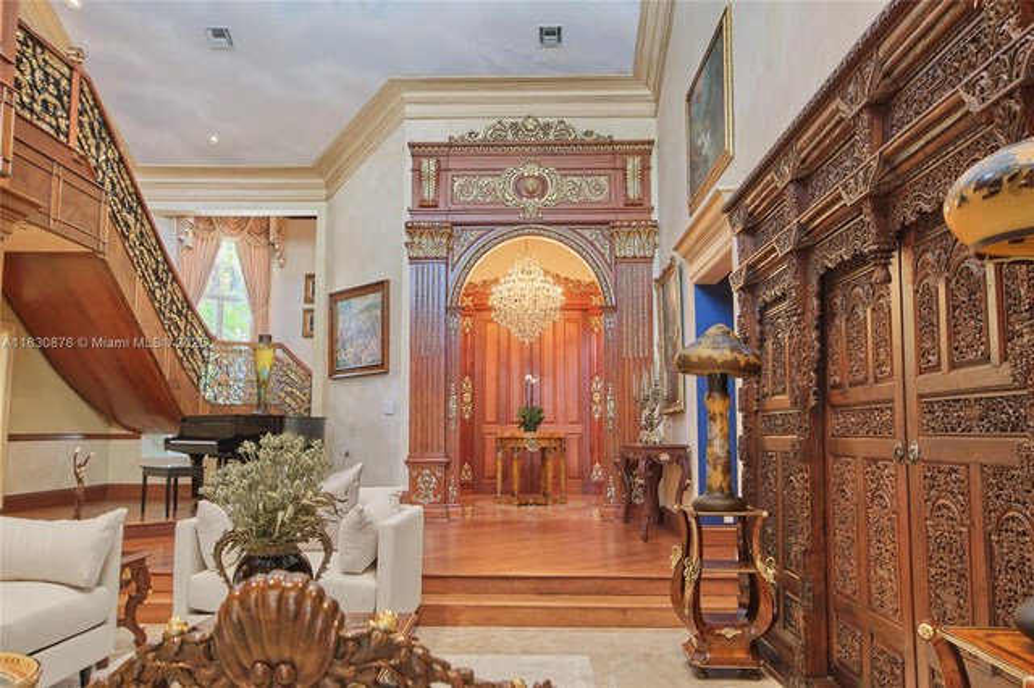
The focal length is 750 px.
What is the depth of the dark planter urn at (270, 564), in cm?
287.9
